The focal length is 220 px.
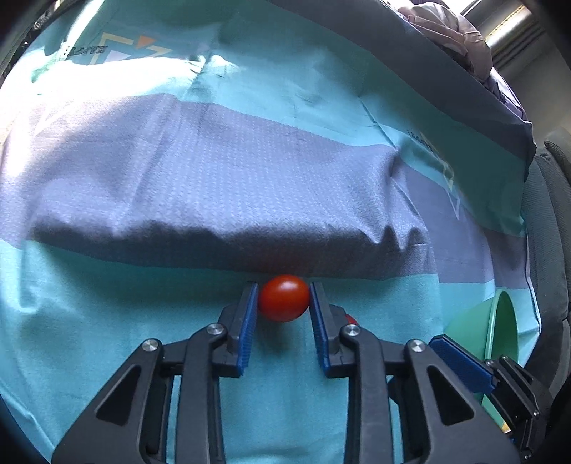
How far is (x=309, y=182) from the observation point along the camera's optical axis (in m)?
0.165

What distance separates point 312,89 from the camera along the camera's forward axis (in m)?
0.235

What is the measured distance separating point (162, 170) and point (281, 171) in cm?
8.6

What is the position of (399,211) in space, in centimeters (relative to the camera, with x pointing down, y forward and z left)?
(-2.0, 17.7, -10.1)

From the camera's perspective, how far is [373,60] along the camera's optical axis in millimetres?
280

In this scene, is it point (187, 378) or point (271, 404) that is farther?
point (271, 404)

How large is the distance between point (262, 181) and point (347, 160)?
100 millimetres

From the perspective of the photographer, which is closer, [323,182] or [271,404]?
[271,404]

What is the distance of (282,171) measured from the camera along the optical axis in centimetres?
16.1

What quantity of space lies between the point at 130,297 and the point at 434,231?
0.314 meters

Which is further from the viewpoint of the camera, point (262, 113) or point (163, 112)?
point (262, 113)

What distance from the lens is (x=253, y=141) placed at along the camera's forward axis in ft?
0.547

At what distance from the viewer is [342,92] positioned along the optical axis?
0.869 ft

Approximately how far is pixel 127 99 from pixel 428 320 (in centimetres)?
32.7

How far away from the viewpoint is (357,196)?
0.165m

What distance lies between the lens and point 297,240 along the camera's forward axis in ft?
0.399

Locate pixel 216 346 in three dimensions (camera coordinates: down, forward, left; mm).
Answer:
(42, 71, 26)
